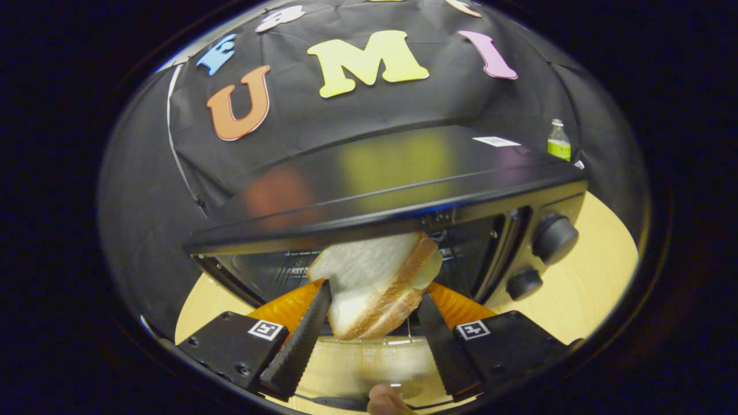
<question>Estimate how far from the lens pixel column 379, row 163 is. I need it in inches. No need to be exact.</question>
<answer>6 in</answer>
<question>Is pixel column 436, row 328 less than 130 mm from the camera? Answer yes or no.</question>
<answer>yes</answer>
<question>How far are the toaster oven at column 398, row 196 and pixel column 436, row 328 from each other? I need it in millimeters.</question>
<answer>89 mm</answer>
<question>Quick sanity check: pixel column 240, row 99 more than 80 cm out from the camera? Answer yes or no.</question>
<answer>no</answer>
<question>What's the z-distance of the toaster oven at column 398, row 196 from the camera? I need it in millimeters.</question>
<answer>99 mm</answer>
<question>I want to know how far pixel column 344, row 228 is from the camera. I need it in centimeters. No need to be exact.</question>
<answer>9 cm</answer>
